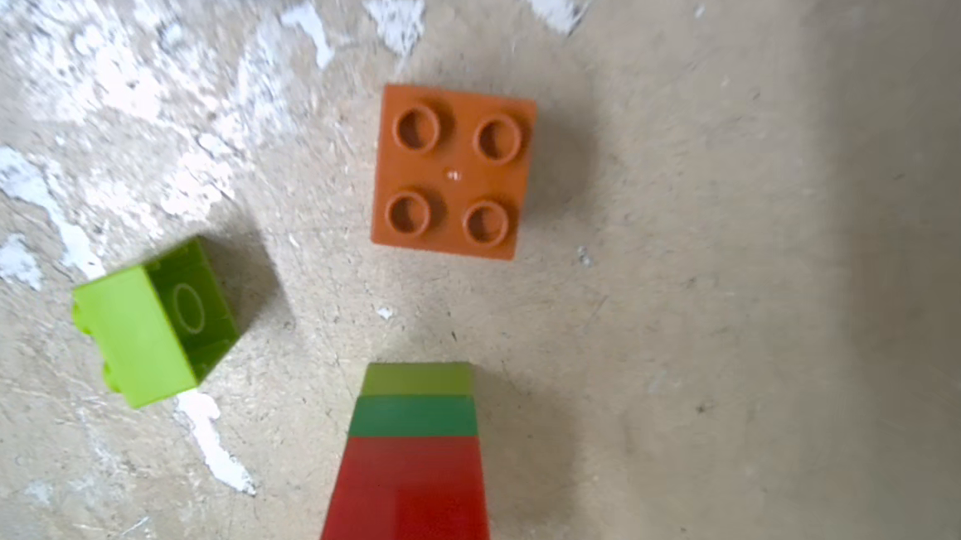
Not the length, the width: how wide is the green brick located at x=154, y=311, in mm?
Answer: Roughly 35 millimetres.
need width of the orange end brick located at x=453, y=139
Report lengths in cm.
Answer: Roughly 3.1 centimetres.
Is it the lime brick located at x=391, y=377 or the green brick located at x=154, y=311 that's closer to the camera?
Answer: The green brick.
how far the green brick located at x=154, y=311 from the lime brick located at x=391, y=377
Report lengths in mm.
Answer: Roughly 64 millimetres.
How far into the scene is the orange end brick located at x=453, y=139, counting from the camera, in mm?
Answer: Roughly 115 millimetres.
